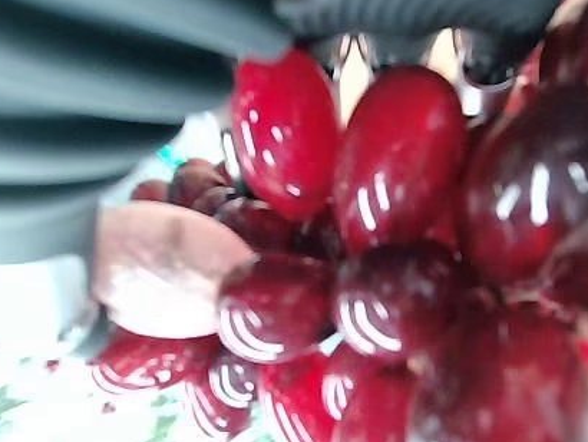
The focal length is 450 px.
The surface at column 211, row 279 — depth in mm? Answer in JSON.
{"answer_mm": 93}

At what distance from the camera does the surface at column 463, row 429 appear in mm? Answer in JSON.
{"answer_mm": 63}

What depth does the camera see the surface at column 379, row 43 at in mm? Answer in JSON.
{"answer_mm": 98}

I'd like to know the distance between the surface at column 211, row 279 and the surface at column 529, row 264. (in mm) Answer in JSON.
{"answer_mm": 59}

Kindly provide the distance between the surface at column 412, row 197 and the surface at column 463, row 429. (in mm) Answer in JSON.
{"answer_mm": 41}

